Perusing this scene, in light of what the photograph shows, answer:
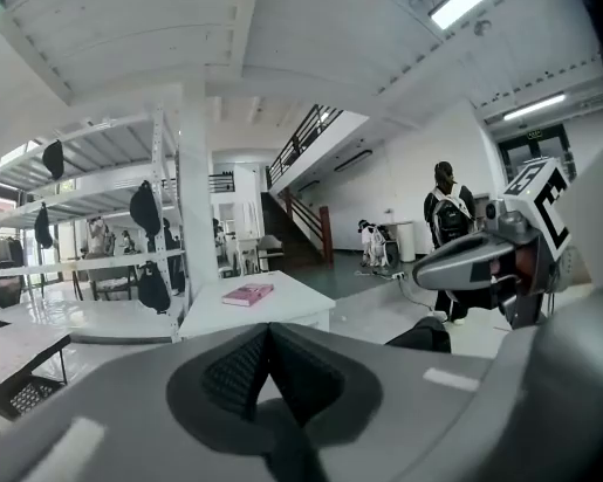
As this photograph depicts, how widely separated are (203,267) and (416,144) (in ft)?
13.533

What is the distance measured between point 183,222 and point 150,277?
23.59 inches

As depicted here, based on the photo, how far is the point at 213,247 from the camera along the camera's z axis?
1.225 metres

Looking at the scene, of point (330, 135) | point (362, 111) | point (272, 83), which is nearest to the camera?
point (272, 83)

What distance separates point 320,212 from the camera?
4104mm

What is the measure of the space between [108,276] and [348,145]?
4.778m

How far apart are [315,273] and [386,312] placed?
1532 millimetres

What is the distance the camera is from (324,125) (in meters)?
3.882

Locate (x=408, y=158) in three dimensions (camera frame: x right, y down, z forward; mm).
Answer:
(2231, -1651, 3260)

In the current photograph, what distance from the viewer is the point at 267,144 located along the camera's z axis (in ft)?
21.122

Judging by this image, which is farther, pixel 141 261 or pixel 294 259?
pixel 294 259

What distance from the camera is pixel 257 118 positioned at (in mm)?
5874

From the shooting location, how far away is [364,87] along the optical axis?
1.946 meters

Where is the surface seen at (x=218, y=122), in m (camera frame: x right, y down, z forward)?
(-2.959, -4.532, 5.349)

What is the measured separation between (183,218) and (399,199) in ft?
13.057

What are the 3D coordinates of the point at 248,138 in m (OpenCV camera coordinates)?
(-1.946, -4.057, 6.085)

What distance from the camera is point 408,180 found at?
3.382 metres

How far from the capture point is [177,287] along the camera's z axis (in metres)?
1.439

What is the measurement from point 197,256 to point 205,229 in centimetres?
21.7

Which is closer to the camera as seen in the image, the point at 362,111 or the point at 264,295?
the point at 264,295

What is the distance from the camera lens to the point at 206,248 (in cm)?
119.8

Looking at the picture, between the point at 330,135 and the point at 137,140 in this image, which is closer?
the point at 137,140

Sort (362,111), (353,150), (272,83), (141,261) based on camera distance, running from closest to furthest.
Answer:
(141,261)
(272,83)
(362,111)
(353,150)
